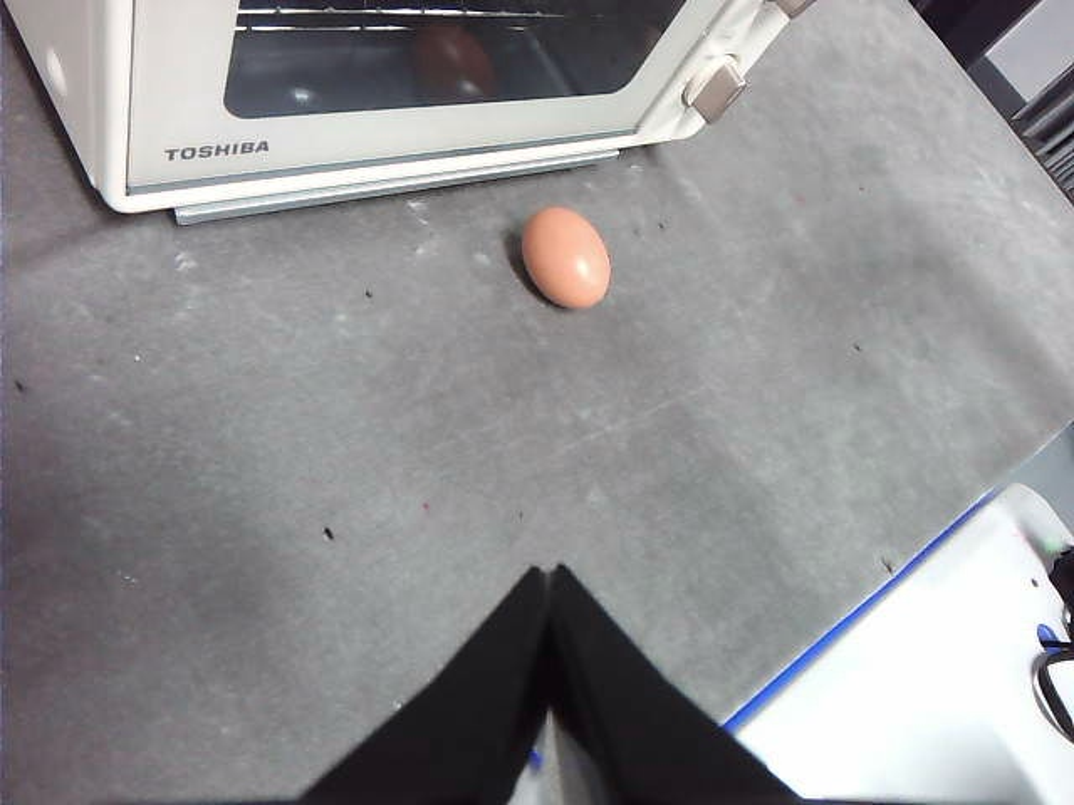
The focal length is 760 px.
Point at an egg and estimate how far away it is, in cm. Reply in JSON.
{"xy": [566, 257], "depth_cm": 40.3}
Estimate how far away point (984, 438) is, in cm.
55.4
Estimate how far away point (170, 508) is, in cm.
28.5
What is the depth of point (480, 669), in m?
0.086
